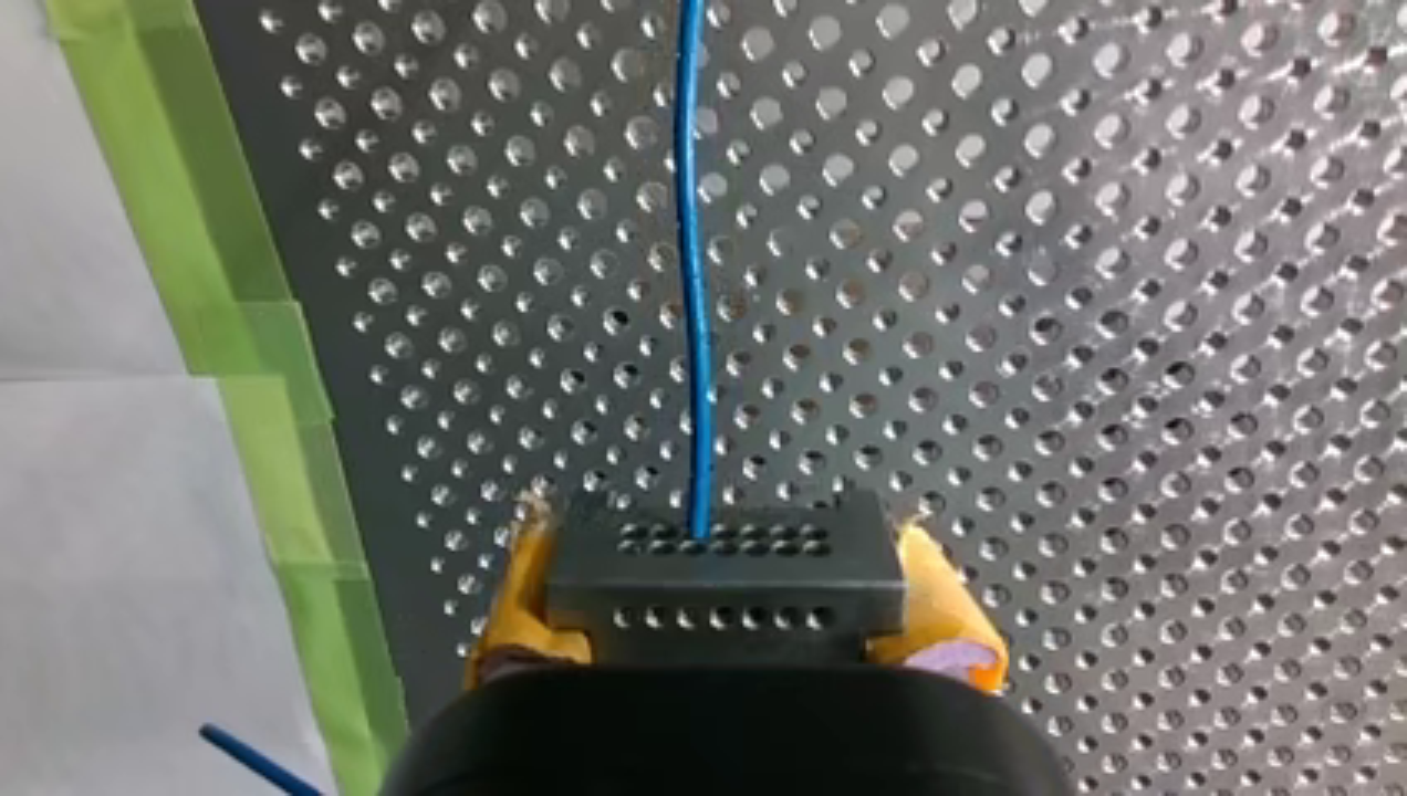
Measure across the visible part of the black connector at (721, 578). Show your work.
True span ≈ 4.1 cm
Opposite edges: (549, 578), (900, 578)
Apparent span = 900 − 549 = 351 px
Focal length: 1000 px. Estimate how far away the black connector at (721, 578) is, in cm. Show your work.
Depth = focal length × true span ÷ apparent span = 1000 × 4.1 ÷ 351 = 11.7 cm
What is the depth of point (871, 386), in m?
0.339
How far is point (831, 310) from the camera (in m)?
0.330
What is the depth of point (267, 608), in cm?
41.5
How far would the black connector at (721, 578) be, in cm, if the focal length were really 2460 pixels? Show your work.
Depth = focal length × true span ÷ apparent span = 2460 × 4.1 ÷ 351 = 28.7 cm
